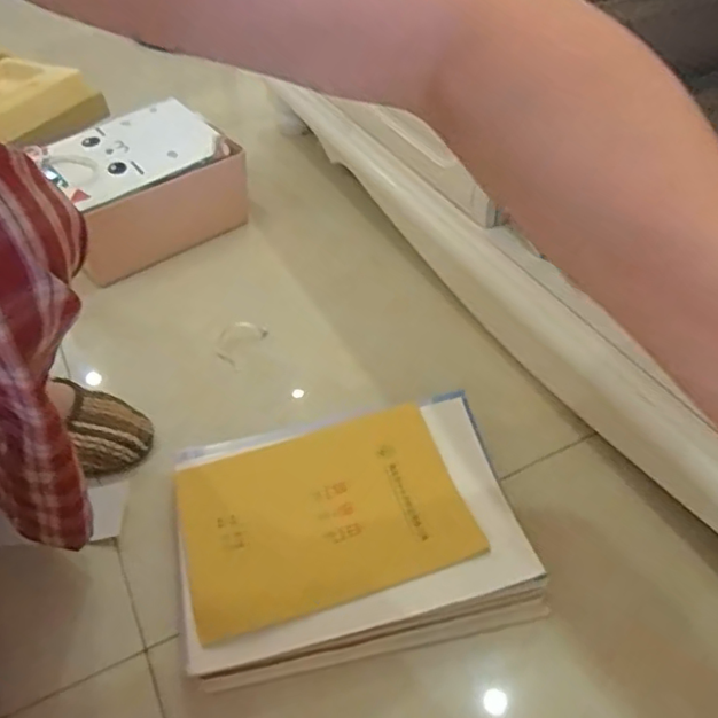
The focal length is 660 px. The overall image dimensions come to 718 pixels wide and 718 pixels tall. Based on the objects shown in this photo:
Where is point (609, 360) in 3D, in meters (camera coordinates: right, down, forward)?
(0.198, 0.001, 0.525)

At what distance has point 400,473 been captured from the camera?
0.540 metres

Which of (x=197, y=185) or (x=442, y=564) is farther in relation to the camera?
(x=197, y=185)

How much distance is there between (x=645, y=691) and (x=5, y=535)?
1.695 feet

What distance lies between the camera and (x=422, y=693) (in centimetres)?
45.0

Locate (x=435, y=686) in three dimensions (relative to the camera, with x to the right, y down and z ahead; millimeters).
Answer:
(52, 223, 453)

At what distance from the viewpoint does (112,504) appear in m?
0.559

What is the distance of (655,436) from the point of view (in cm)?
50.2

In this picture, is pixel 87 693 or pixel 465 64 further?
pixel 87 693

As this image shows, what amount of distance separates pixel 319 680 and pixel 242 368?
0.329 meters

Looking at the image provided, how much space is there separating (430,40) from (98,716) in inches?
18.20

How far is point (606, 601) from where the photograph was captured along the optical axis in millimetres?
498

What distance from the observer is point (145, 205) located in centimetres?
85.6

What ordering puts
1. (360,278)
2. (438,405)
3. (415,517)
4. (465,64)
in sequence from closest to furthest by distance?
(465,64), (415,517), (438,405), (360,278)

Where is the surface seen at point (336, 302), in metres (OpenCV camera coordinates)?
(-0.026, -0.066, 0.771)

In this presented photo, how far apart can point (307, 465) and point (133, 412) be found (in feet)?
0.602

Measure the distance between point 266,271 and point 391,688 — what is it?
1.676 ft

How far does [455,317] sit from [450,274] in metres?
0.048

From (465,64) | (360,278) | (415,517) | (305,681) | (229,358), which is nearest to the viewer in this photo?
(465,64)

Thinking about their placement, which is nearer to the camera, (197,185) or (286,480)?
(286,480)

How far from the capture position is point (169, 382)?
2.222 ft

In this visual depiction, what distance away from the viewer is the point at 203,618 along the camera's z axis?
1.490 ft

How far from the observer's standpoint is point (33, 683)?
0.465m
